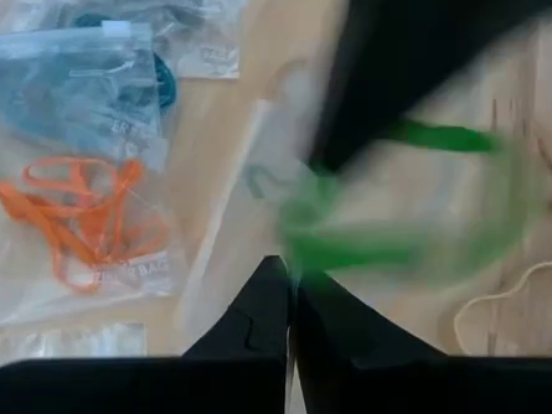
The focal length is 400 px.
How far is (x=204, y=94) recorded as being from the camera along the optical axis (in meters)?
0.272

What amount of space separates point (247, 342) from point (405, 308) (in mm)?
198

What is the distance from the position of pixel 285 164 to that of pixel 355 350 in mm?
207

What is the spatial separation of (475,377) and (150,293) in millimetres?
201

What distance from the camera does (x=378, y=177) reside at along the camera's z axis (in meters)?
0.271

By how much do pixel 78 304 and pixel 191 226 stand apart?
0.242 ft

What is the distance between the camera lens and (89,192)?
0.722 feet

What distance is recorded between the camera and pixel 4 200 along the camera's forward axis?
0.214 meters

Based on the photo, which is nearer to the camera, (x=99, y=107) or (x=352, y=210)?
(x=99, y=107)

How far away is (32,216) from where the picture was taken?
0.214 metres

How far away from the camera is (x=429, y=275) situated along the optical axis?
0.249 meters

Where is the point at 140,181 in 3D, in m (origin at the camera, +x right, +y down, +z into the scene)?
(-0.082, -0.015, 0.240)

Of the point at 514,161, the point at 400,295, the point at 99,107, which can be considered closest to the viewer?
the point at 99,107

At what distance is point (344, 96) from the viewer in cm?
9.1

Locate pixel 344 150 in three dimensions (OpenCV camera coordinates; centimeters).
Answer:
(1.6, -1.3, 9.6)

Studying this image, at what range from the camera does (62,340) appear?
19.8cm

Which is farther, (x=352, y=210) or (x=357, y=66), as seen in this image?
(x=352, y=210)

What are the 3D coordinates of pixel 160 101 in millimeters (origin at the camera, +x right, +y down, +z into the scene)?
(-71, -65, 242)

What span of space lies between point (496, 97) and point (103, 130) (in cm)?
28.8

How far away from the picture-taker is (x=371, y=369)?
53 mm

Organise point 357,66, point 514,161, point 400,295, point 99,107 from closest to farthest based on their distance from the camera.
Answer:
point 357,66 → point 99,107 → point 400,295 → point 514,161

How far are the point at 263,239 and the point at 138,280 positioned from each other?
0.075 metres

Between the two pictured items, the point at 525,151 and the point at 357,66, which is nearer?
the point at 357,66
